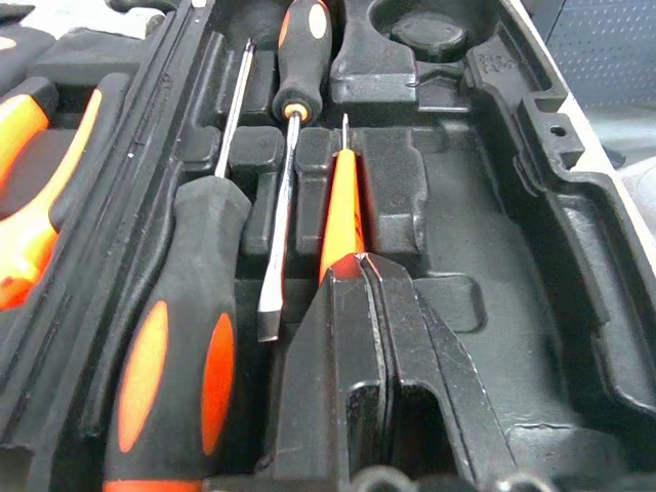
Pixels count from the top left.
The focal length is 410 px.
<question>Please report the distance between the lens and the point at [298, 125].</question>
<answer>15.3 centimetres.</answer>
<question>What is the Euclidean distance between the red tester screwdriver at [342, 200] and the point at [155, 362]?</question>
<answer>6.8 centimetres.</answer>
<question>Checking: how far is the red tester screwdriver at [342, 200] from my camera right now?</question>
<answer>12.4 centimetres.</answer>
